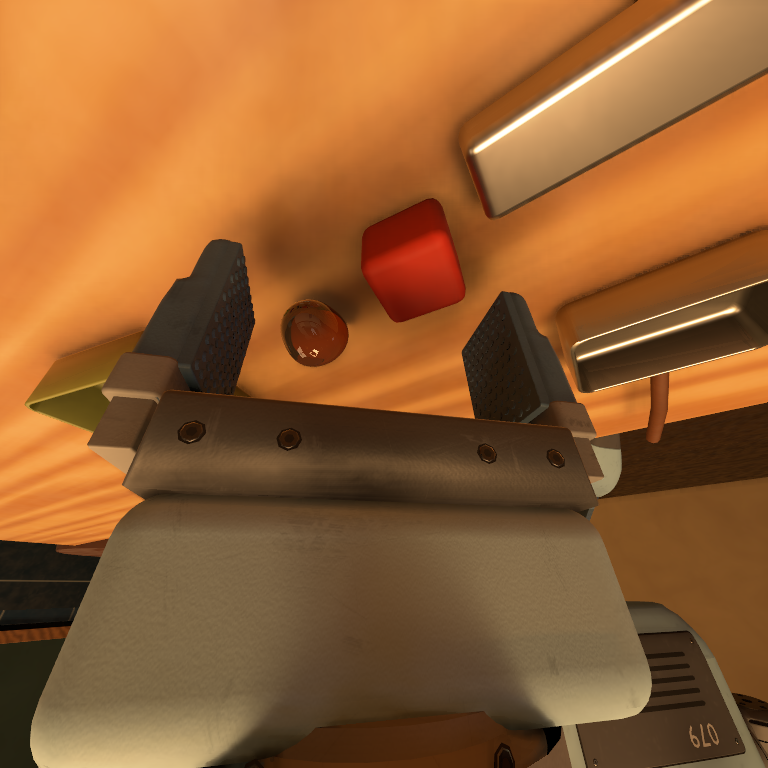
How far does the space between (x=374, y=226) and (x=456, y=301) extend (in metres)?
0.04

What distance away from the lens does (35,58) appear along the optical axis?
0.294 ft

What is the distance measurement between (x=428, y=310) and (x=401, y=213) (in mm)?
39

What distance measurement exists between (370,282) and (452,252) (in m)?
0.03

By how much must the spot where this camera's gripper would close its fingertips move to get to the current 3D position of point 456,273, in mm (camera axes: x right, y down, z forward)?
(33, -11, -8)

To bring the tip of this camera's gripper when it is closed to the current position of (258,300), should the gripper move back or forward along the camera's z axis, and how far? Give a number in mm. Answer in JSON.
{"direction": "forward", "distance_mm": 37}

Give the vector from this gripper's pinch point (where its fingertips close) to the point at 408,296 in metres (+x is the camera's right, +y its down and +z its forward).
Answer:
(0.015, -0.004, -0.001)

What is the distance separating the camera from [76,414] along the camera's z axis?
0.674 feet

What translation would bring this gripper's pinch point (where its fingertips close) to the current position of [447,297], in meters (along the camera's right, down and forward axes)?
(0.031, -0.004, 0.000)

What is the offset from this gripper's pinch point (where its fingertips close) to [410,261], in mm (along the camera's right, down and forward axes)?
(14, -13, -15)

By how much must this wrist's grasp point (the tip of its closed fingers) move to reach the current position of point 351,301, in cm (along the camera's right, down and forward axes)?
(-1.3, -1.3, 3.9)

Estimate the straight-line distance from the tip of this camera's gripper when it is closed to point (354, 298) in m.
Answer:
0.04

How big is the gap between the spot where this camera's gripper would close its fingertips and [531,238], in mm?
79

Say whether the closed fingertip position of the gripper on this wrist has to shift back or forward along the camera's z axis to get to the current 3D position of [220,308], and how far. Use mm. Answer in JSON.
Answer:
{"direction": "back", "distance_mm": 38}

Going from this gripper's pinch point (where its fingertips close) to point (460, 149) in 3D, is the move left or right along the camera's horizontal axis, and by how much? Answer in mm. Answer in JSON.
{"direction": "right", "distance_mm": 32}

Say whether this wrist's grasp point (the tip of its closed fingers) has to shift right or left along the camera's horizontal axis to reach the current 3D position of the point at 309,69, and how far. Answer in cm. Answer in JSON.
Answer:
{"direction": "left", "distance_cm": 1.7}

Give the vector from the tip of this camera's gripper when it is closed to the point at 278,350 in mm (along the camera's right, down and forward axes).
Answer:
(-63, 10, 71)

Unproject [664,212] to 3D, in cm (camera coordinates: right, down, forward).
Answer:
(11.7, -7.2, 13.0)

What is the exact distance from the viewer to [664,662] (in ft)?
1.73

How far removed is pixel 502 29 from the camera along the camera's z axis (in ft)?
0.28
